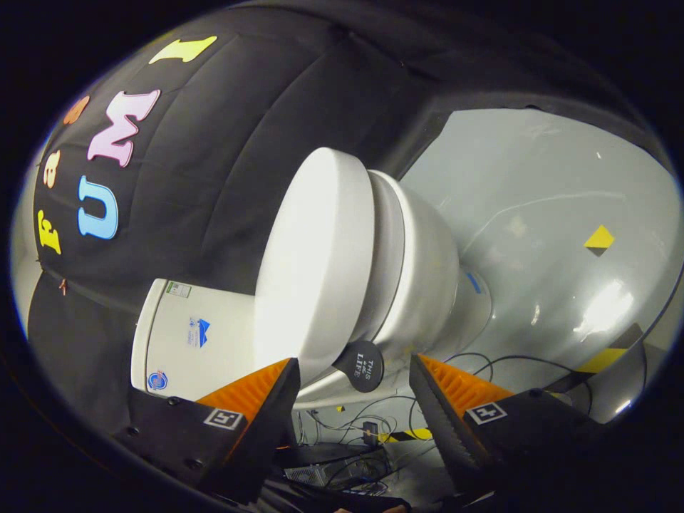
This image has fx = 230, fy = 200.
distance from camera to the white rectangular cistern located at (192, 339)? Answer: Roughly 385 millimetres from the viewpoint.
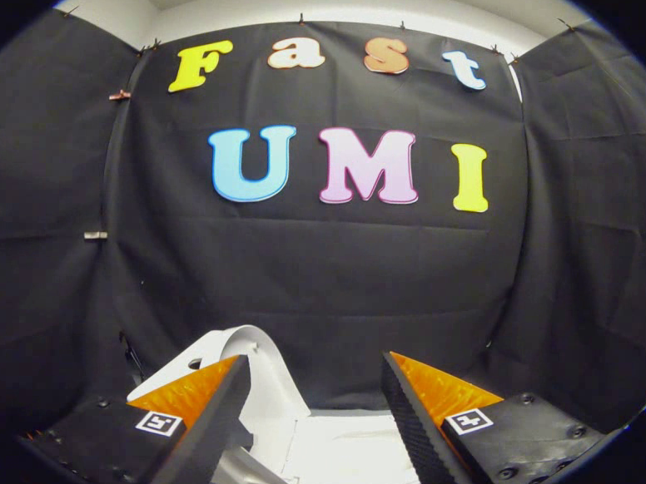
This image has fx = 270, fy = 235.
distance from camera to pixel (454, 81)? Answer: Roughly 900 millimetres from the viewpoint.
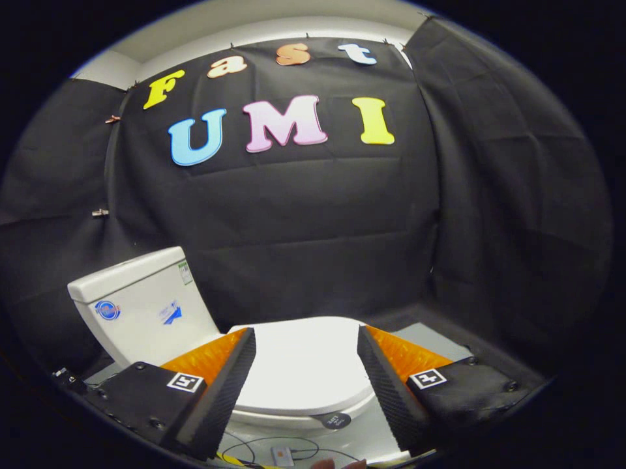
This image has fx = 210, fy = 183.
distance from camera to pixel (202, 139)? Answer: Roughly 818 millimetres from the viewpoint.
